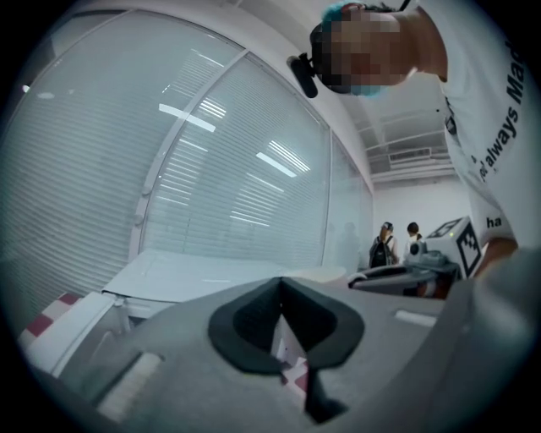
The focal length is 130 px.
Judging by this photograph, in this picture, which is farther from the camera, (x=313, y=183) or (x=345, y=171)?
(x=345, y=171)

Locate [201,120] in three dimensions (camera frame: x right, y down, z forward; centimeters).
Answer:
(-35.7, -48.5, 51.7)

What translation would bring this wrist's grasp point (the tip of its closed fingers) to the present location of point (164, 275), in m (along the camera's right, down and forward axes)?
(-0.434, 0.187, 0.283)

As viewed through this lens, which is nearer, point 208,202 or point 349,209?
point 208,202

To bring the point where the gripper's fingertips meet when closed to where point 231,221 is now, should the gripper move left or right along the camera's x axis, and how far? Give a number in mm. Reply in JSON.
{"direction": "left", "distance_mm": 212}

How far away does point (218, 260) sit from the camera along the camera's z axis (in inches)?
22.93

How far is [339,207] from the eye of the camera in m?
1.375

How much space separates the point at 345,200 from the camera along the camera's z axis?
1.501m

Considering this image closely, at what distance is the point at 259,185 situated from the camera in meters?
0.734

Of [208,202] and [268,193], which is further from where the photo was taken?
[268,193]

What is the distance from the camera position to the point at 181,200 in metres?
0.488

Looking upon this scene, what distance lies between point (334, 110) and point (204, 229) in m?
2.331

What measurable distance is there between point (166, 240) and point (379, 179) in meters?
4.000

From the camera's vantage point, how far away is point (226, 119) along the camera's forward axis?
1.976 ft

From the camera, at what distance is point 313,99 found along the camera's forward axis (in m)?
1.160

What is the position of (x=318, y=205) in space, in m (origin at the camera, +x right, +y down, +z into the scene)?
(0.421, -0.083, 1.103)

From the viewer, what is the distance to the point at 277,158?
2.712 ft

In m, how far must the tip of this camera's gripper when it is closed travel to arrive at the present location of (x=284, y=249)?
0.761

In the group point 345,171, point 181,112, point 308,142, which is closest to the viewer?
point 181,112

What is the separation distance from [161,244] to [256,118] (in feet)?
2.953

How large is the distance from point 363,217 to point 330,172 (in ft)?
4.825

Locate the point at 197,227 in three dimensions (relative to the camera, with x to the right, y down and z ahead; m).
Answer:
(-0.336, 0.054, 0.531)

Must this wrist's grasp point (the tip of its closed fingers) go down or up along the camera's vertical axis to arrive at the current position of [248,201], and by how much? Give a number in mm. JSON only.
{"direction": "up", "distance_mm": 127}

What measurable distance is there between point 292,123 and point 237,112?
0.515m

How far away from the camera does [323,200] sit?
3.810ft

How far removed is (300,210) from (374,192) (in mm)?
3284

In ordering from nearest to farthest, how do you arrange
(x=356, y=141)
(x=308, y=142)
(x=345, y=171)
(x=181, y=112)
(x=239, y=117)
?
(x=181, y=112) → (x=239, y=117) → (x=308, y=142) → (x=345, y=171) → (x=356, y=141)
